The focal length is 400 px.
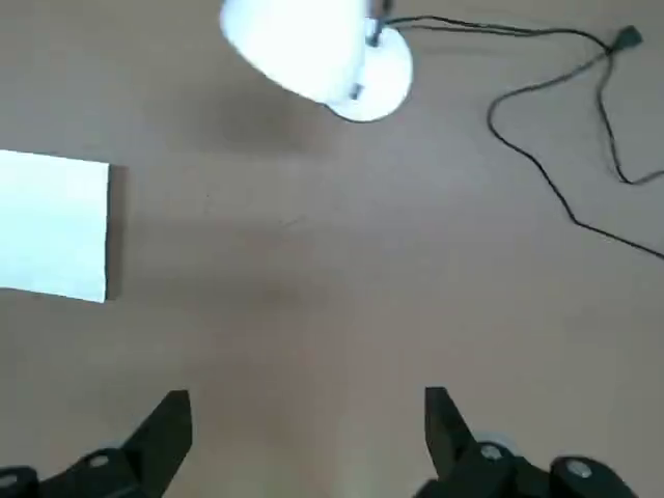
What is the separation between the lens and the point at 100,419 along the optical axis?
0.638 m

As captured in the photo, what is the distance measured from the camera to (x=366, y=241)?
606 millimetres

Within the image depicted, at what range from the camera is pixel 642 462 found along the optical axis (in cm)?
65.1

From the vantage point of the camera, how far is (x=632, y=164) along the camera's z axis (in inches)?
23.19

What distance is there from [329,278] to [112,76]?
1.410ft

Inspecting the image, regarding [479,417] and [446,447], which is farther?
[479,417]

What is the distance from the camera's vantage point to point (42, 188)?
23.35 inches

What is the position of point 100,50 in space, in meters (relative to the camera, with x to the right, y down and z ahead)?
(-0.333, -0.286, 0.568)

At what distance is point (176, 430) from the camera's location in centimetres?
12.7

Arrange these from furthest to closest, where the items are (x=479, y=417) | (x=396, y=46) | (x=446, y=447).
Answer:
1. (x=479, y=417)
2. (x=396, y=46)
3. (x=446, y=447)

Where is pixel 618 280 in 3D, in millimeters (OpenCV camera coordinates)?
(440, 46, 614)

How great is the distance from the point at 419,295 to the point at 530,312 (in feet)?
0.578

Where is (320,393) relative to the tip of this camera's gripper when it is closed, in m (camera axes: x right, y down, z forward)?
(-0.013, 0.172, 0.479)

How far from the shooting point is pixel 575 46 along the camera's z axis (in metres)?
0.567

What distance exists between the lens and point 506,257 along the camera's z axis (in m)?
0.609

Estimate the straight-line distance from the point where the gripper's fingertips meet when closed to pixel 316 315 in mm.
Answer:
468

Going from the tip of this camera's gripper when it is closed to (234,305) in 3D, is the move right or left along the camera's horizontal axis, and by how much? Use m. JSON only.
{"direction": "left", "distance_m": 0.143}

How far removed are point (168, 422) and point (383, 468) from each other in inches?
24.48

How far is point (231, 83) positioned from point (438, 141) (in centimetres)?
31.0

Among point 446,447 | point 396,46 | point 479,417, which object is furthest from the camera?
point 479,417

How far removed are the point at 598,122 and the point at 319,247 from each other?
447 millimetres

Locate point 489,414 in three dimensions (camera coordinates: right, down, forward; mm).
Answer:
(249, 262, 639)

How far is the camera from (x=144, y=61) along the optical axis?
57.0 centimetres

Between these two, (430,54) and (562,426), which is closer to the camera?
(430,54)

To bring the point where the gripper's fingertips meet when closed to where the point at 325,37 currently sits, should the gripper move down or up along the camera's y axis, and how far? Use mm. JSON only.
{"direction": "up", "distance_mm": 211}

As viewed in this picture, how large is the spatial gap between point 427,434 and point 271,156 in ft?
1.677

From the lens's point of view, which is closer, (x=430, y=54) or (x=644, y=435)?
(x=430, y=54)
